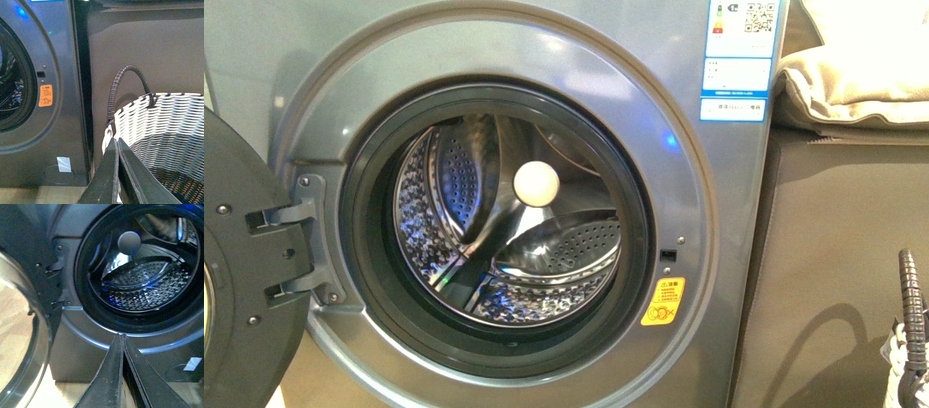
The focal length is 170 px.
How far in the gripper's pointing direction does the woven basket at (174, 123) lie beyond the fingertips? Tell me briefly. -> Around 26.4 cm forward.
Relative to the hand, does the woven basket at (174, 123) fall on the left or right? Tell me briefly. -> It's right for the woven basket at (174, 123).
